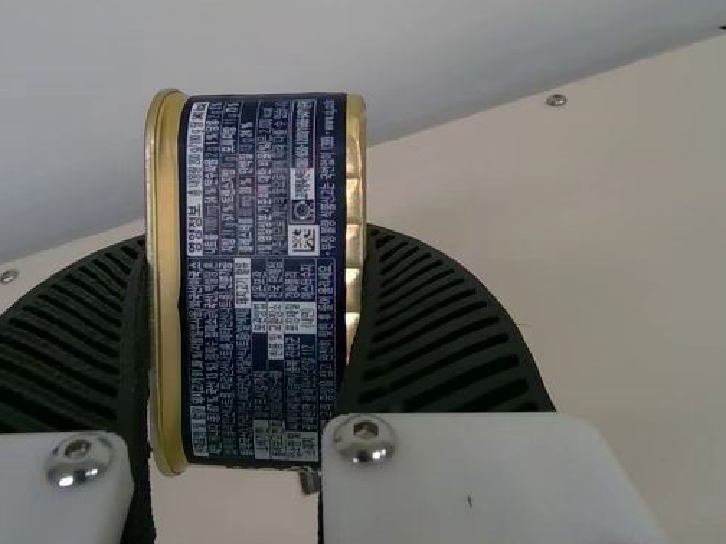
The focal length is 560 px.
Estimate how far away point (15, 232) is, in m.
0.47
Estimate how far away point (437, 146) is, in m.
0.40
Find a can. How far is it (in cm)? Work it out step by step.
Pixel: (255, 213)
Opposite edges: (255, 95), (255, 467)
Size in the image = 467 - 95 = 372 px
True size ≈ 7.7 cm
Distance = focal length · true size / size in the image = 560 · 7.7 / 372 = 11.6 cm
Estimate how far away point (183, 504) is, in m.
0.26
